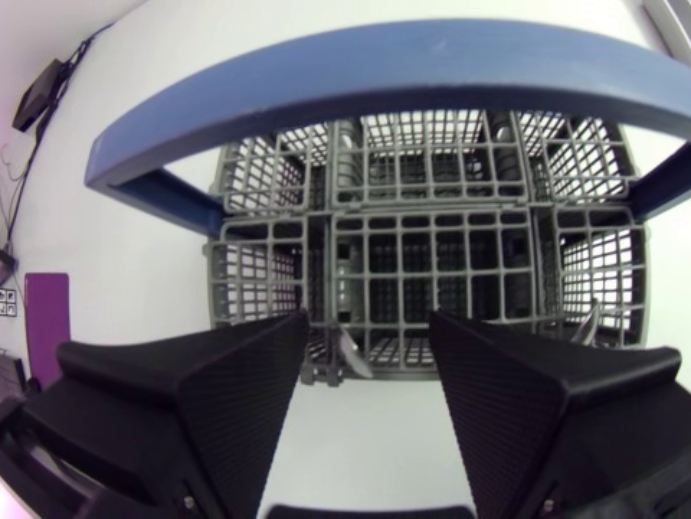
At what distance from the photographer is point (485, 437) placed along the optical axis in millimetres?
65

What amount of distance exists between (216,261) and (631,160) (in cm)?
21.9

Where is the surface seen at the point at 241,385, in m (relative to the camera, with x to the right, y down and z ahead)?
(-0.023, 0.028, 0.066)

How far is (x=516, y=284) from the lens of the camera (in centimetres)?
13.2

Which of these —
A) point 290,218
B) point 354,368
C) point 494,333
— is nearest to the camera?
point 494,333

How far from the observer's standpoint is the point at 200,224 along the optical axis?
0.139 meters

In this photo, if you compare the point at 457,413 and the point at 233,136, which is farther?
the point at 457,413

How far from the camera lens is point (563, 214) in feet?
0.395

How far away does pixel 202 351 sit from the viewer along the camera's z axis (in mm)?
61

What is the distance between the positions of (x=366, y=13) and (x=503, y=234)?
31.4 centimetres

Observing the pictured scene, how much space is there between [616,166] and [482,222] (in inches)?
3.60

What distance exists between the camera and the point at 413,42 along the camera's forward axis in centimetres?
4.0

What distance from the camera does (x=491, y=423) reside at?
63 millimetres

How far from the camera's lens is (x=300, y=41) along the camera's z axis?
0.046 m

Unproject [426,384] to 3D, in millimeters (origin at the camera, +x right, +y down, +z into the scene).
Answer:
(63, 100, 241)

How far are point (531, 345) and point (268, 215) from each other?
12.5 centimetres

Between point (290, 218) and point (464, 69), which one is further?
point (290, 218)

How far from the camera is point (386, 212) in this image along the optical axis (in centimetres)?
13.8

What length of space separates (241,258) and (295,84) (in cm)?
12.3

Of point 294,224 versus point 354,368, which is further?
point 294,224

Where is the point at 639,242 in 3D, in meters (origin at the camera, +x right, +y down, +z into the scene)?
(0.142, -0.005, 0.110)

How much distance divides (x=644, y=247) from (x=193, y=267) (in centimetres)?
35.6

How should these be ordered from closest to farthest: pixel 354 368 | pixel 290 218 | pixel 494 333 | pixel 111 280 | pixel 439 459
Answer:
pixel 494 333 < pixel 354 368 < pixel 290 218 < pixel 439 459 < pixel 111 280
